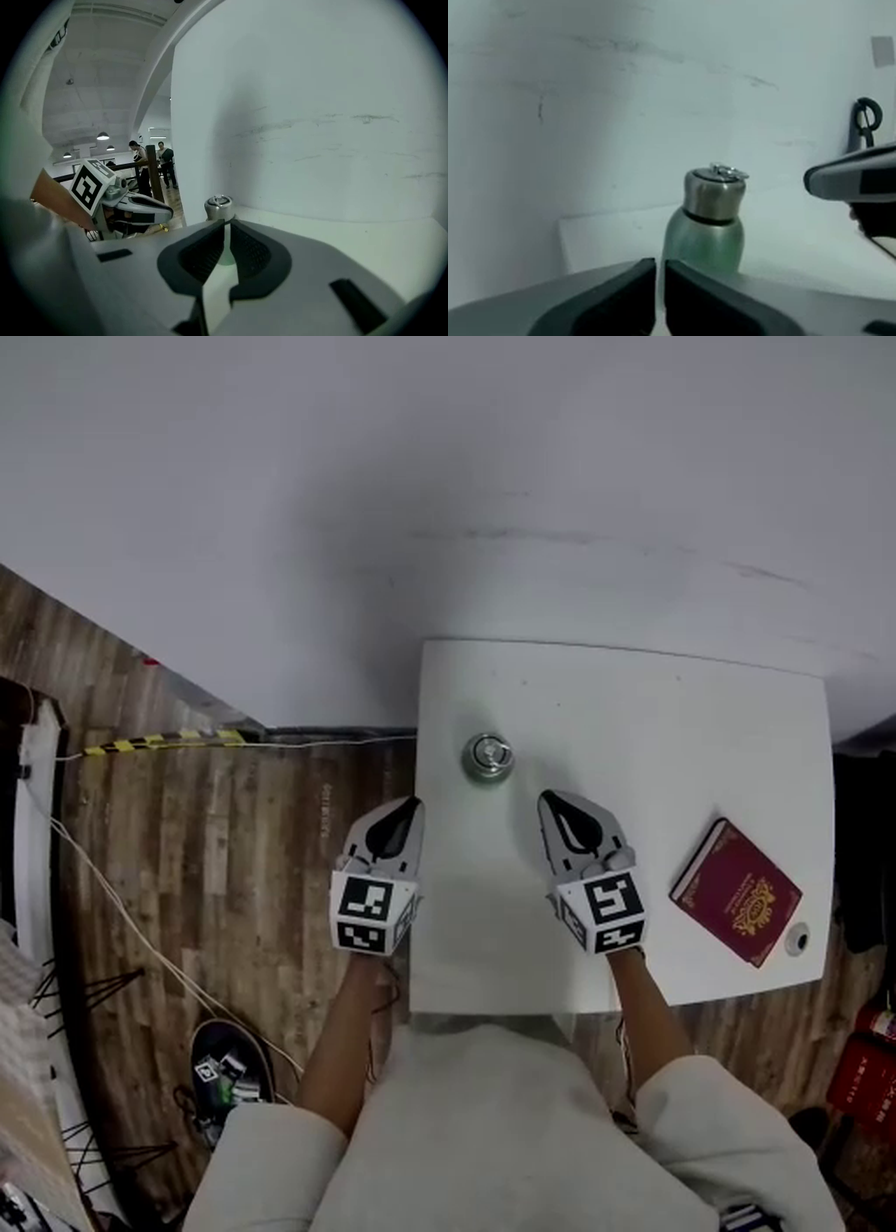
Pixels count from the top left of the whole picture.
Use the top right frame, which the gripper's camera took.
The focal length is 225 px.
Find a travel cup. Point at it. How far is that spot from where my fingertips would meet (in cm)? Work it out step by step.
Where the fingertips would meet: at (676, 253), depth ≈ 11.0 cm
Travel cup: at (701, 248), depth ≈ 17.2 cm
Ahead = object depth - fingertip depth = 17.2 - 11.0 = 6.2 cm
Right of the fingertips ≈ 2.5 cm
Down from the fingertips ≈ 2.6 cm
Distance = √(ahead² + right² + down²) = √(6.2² + 2.5² + 2.6²) = 7.2 cm
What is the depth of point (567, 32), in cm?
29.6
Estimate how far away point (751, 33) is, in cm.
48.5
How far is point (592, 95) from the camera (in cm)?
33.3
